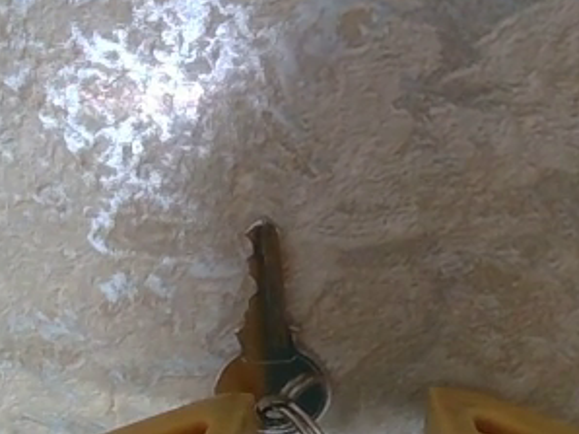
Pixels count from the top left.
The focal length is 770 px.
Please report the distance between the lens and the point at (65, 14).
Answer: 3.1 in.
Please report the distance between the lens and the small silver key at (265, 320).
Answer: 3.6 in.
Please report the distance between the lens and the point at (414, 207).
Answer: 3.1 in.
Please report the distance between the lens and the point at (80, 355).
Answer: 4.1 in.
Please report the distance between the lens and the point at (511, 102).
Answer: 2.8 in.
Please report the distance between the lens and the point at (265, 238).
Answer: 3.4 in.
